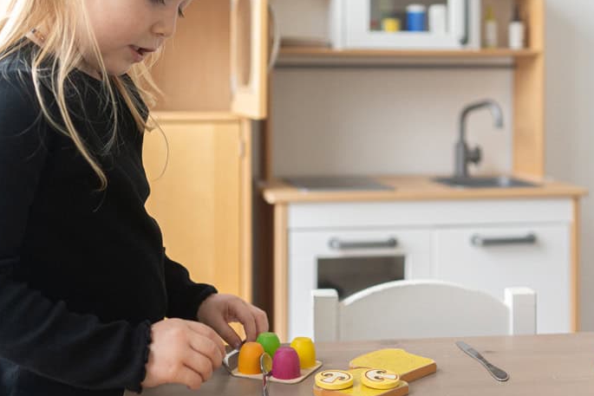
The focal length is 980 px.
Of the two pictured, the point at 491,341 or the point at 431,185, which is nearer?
the point at 491,341

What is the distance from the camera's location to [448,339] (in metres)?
1.17

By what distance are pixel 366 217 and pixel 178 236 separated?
1.59 feet

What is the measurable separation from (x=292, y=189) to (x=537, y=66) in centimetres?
85

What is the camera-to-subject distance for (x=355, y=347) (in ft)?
3.75

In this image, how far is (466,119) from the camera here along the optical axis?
121 inches

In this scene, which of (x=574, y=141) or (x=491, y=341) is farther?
(x=574, y=141)

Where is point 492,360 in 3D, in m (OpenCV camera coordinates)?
(0.21, 0.18, 1.07)

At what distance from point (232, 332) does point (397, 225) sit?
56.2 inches

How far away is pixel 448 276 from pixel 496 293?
133 millimetres

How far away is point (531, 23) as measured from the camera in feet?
9.42

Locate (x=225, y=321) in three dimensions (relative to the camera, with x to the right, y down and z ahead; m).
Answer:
(-0.08, 0.15, 1.20)

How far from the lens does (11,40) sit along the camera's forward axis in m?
1.03

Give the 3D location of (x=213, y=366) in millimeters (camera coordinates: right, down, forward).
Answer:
(-77, 160, 958)

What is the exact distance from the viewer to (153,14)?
3.40 feet

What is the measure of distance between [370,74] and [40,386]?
6.93 feet

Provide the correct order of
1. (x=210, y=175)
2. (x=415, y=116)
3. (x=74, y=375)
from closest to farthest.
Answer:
(x=74, y=375) → (x=210, y=175) → (x=415, y=116)

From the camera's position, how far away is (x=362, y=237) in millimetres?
2537

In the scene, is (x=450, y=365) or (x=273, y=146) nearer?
(x=450, y=365)

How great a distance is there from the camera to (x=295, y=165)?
9.99 feet

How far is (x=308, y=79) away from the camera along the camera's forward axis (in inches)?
119

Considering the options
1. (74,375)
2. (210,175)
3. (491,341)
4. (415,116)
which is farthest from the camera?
(415,116)

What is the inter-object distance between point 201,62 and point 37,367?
6.82 feet
